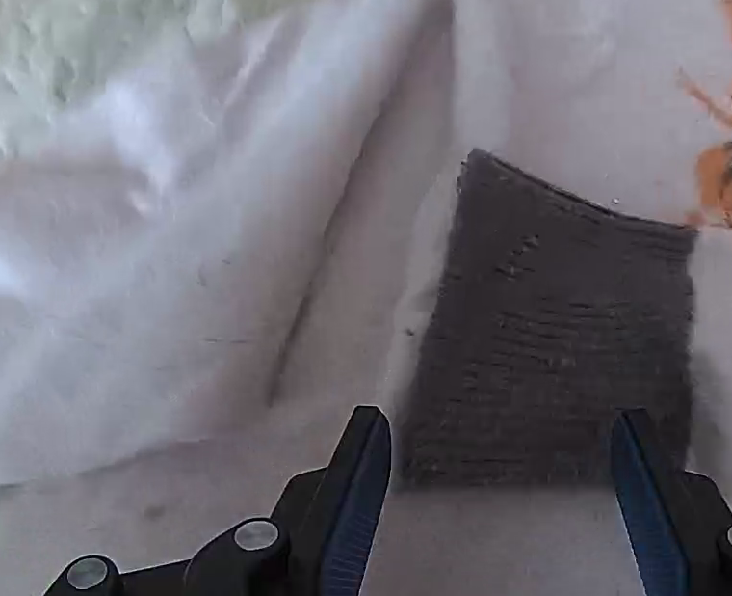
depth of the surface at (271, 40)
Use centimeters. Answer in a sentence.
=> The surface at (271, 40) has a depth from the camera of 20.4 centimeters.
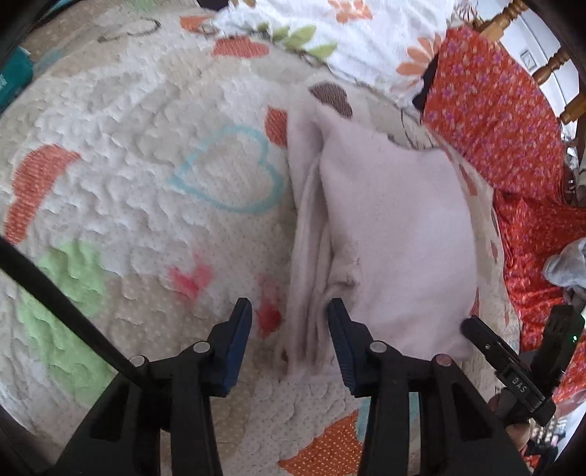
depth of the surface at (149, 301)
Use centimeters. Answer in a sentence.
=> The surface at (149, 301) has a depth from the camera of 10.9 centimeters.
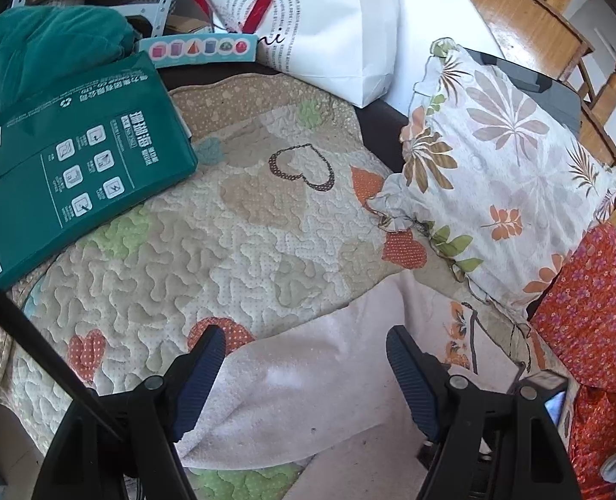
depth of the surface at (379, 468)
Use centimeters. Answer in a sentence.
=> The surface at (379, 468) has a depth from the camera of 19.3 centimeters.
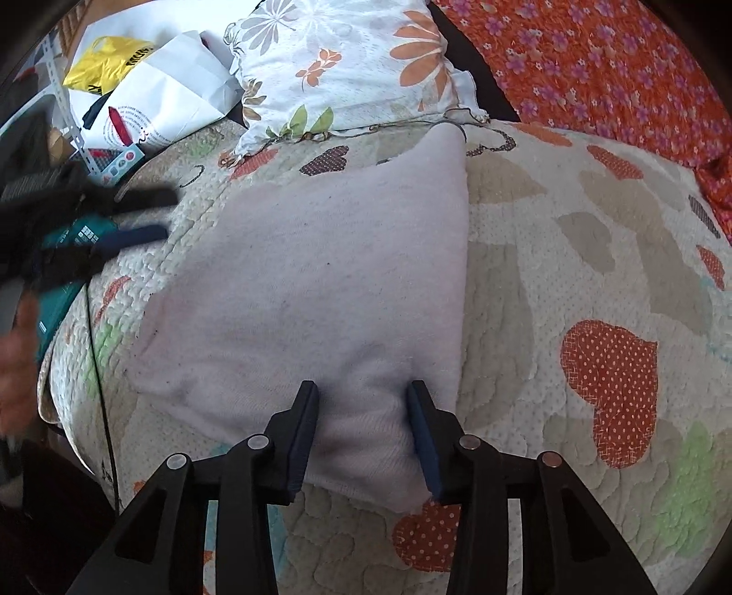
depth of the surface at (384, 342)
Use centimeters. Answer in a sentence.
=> The surface at (384, 342) has a depth from the camera of 11.2 centimeters.
